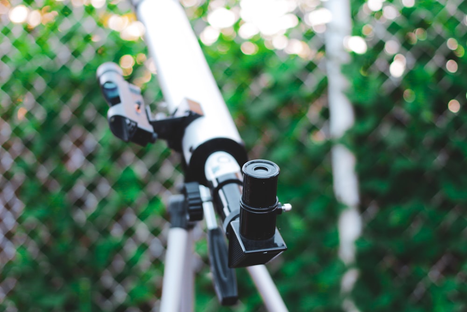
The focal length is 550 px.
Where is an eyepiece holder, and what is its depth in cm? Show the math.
Pixel: (257, 217)
Edges: (250, 265), (264, 160)
Size in the image = √((264 - 250)² + (265 - 160)²) = 106 px
Physical size ≈ 8.1 cm
Distance = focal length · physical size / size in the image = 550 · 8.1 / 106 = 42.0 cm
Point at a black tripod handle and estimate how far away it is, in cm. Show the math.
Pixel: (221, 268)
Edges: (213, 229), (229, 305)
Size in the image = √((229 - 213)² + (305 - 229)²) = 78 px
Physical size ≈ 7.6 cm
Distance = focal length · physical size / size in the image = 550 · 7.6 / 78 = 53.6 cm
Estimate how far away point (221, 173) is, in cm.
49.4
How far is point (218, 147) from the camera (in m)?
0.525
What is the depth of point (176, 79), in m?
0.584
